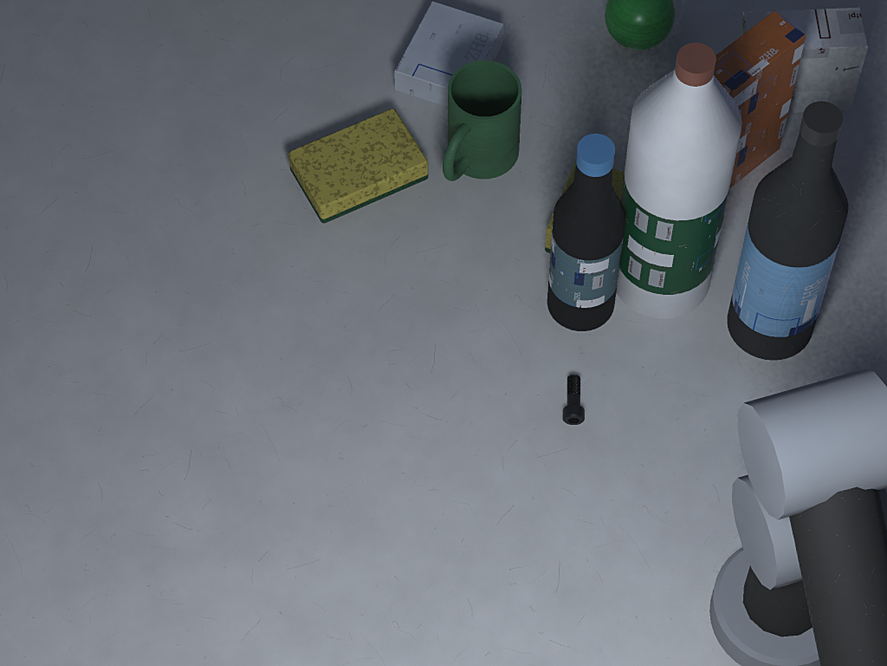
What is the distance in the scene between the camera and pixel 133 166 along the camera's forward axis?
187.9cm

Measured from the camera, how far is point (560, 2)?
1.977 metres

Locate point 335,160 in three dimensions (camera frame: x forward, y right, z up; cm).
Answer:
(184.9, -9.8, 15.7)

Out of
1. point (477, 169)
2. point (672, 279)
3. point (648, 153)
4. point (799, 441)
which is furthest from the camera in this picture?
point (477, 169)

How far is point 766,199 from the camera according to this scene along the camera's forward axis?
161.3 cm

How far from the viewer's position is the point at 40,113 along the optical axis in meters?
1.912

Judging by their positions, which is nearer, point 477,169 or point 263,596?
point 263,596

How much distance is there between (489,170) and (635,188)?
235 mm

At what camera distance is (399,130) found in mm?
1866

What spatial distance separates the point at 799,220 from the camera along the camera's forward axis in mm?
1599

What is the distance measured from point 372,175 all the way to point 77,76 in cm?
31.6

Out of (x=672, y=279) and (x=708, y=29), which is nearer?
(x=672, y=279)

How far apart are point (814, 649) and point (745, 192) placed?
1.516 feet

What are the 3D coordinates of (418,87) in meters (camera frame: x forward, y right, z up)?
(1.904, -0.023, 0.231)

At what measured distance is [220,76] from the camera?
1.933 meters

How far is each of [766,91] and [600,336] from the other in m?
0.257

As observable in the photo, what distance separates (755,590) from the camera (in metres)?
1.570
